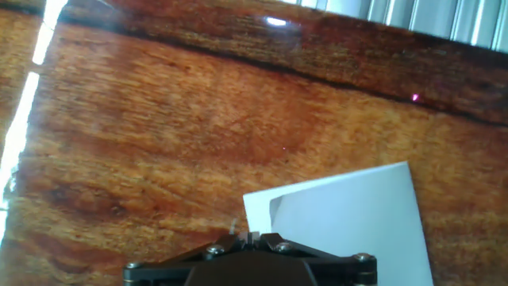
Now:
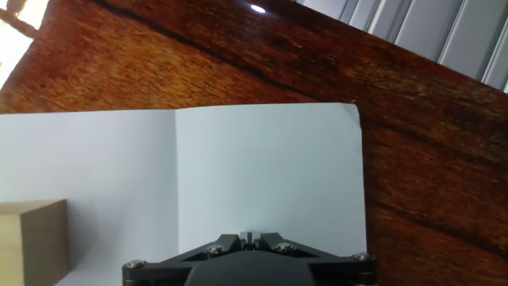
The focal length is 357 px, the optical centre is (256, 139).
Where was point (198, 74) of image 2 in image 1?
[418, 127]
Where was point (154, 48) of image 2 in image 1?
[375, 111]
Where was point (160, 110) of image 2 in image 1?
[392, 164]
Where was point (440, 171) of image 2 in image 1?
out of view
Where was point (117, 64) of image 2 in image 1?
[346, 131]
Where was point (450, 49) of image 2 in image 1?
out of view
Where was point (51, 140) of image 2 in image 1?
[303, 207]
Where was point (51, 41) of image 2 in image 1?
[286, 122]
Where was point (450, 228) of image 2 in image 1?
out of view
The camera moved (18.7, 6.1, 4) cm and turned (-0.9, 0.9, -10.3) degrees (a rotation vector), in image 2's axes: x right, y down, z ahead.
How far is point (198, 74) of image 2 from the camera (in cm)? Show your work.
In image 1: (418, 127)
Lens distortion: small
With the camera's turn undone = (418, 127) rotated by (0.9, -0.9, 10.3) degrees = (411, 150)
Disparity in x = 411 - 198 = 213 px
Pixels from centre = 411 - 256 = 155 px
Depth = (focal length * move right - pixels from centre * move ahead) / disparity = (357 * 18.7 - 155 * 4) / 213 = (6675.9 - 620) / 213 = 6055.9 / 213 = 28.4 cm
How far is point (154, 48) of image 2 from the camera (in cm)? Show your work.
In image 1: (375, 111)
Lens distortion: small
With the camera's turn undone = (375, 111) rotated by (0.9, -0.9, 10.3) degrees = (372, 127)
Disparity in x = 372 - 154 = 218 px
Pixels from centre = 372 - 256 = 116 px
Depth = (focal length * move right - pixels from centre * move ahead) / disparity = (357 * 18.7 - 116 * 4) / 218 = (6675.9 - 464) / 218 = 6211.9 / 218 = 28.5 cm
